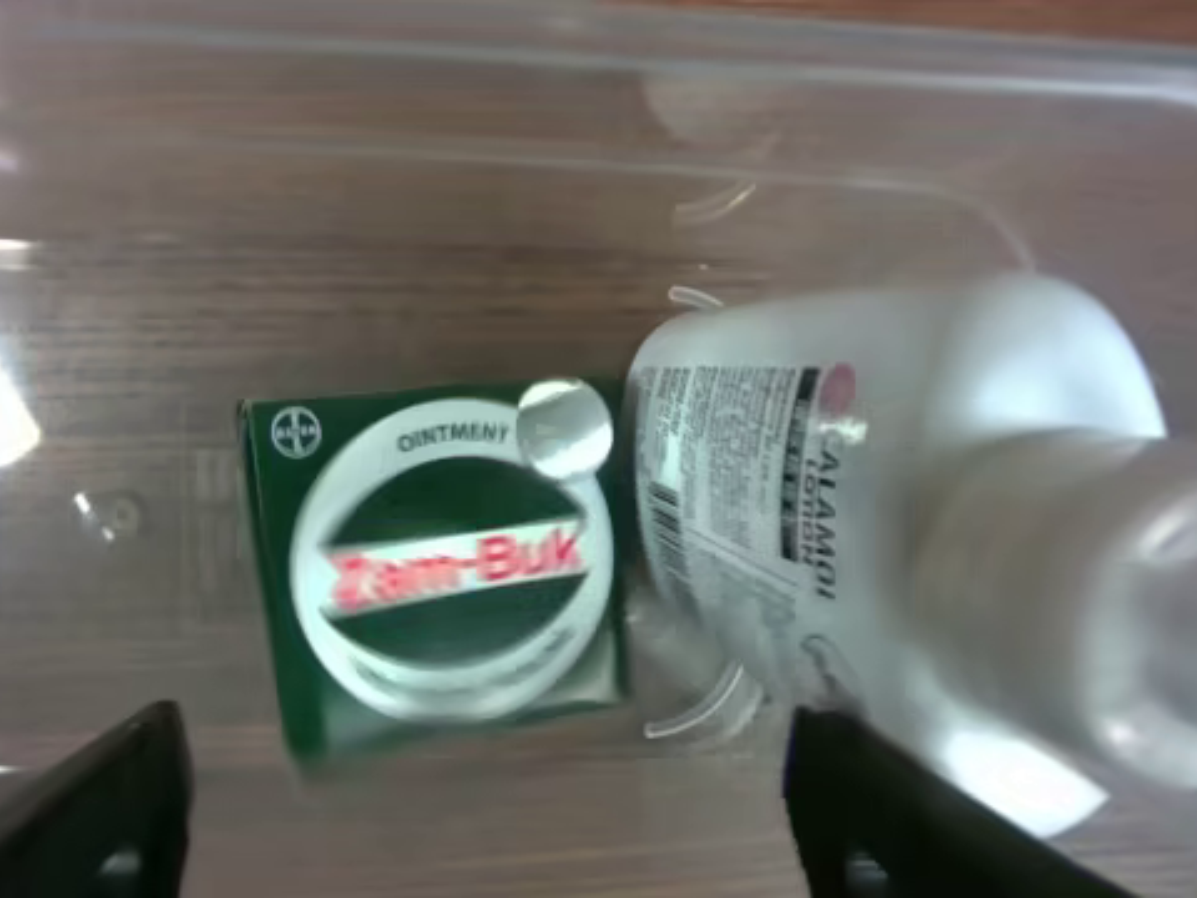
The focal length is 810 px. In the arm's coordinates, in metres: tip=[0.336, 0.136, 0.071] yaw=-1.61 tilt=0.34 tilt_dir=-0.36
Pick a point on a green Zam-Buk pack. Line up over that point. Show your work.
Green Zam-Buk pack: at (435, 552)
Where the gripper would land: (477, 604)
Gap right in the image ≈ -0.008 m
Gap up in the image ≈ 0.010 m
Image right, in the arm's axes = (cos(yaw), sin(yaw)) = (cos(-1.61), sin(-1.61)) = (-0.039, -0.999)
Image up, in the arm's axes = (-sin(yaw), cos(yaw)) = (0.999, -0.039)
Move = gap right × image right + gap up × image up = -0.008 × (-0.039, -0.999) + 0.010 × (0.999, -0.039) = (0.010, 0.008) m
New position = tip + move = (0.336, 0.136) + (0.010, 0.008) = (0.346, 0.144) m
Length of the move = √(0.010² + 0.008²) = 0.013 m
Lined up before the move (within 0.02 m)? 0.013 < 0.02, so yes
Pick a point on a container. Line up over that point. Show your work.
Container: at (213, 203)
Where the gripper would land: (477, 604)
Gap right in the image ≈ -0.052 m
Gap up in the image ≈ 0.076 m
Image right, in the arm's axes = (cos(yaw), sin(yaw)) = (cos(-1.61), sin(-1.61)) = (-0.039, -0.999)
Image up, in the arm's axes = (-sin(yaw), cos(yaw)) = (0.999, -0.039)
Move = gap right × image right + gap up × image up = -0.052 × (-0.039, -0.999) + 0.076 × (0.999, -0.039) = (0.078, 0.049) m
New position = tip + move = (0.336, 0.136) + (0.078, 0.049) = (0.414, 0.185) m
Length of the move = √(0.078² + 0.049²) = 0.092 m
Lined up before the move (within 0.02 m)? 0.092 ≥ 0.02, so no
